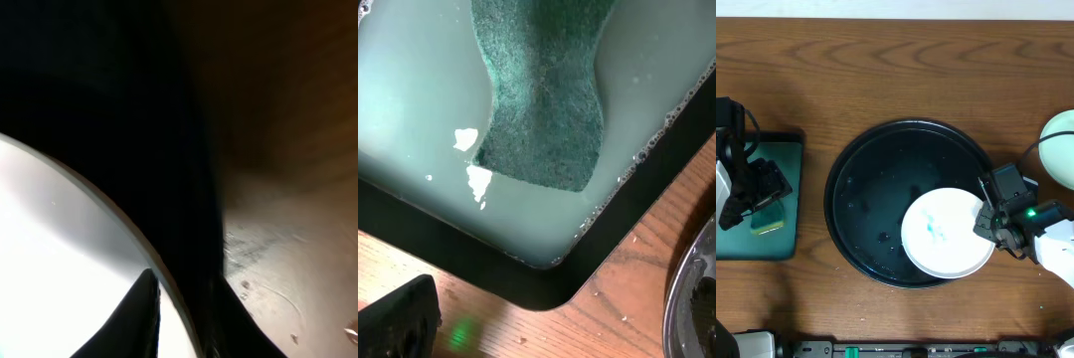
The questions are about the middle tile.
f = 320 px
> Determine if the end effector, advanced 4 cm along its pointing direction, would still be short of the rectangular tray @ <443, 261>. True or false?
True.
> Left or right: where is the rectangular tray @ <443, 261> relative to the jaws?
left
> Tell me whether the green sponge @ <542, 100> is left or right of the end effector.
left
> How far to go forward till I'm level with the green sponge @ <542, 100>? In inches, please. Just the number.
3.7
